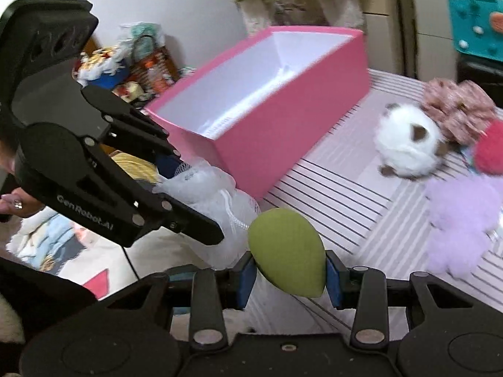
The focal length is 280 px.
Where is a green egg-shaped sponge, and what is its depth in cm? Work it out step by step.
Location: (287, 249)
Endpoints: (269, 210), (310, 297)
Size in the image = √((310 - 269)² + (297 - 210)²) = 96 px
True size ≈ 5.1 cm
Depth = focal length × true size / size in the image = 280 × 5.1 / 96 = 14.9 cm
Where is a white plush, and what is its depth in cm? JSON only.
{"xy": [409, 157], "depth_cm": 25.4}
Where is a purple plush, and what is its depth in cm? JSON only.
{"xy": [464, 205], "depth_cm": 20.4}
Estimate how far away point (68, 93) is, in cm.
13.0
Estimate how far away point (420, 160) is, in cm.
25.3
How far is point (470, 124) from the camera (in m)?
0.247
